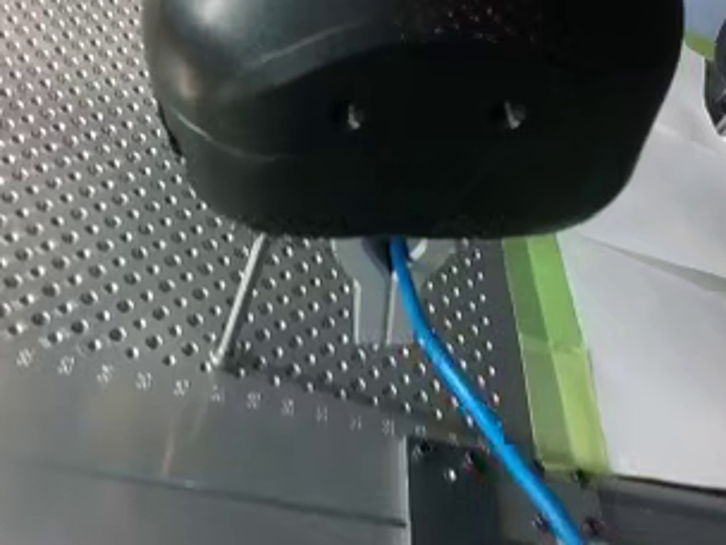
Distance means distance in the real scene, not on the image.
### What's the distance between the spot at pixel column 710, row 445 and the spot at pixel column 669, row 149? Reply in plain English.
The distance from the spot at pixel column 710, row 445 to the spot at pixel column 669, row 149 is 38.1 cm.

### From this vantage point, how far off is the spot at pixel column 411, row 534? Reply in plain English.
From the lens, the spot at pixel column 411, row 534 is about 37.3 cm away.

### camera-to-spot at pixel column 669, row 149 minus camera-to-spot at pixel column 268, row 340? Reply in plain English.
Relative to the camera, the spot at pixel column 669, row 149 is deeper than the spot at pixel column 268, row 340 by 35.1 cm.

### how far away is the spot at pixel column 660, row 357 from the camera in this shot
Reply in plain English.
The range from the camera to the spot at pixel column 660, row 357 is 53.7 cm.

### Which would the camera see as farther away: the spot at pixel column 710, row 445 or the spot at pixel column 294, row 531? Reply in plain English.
Of the spot at pixel column 710, row 445 and the spot at pixel column 294, row 531, the more remote from the camera is the spot at pixel column 710, row 445.

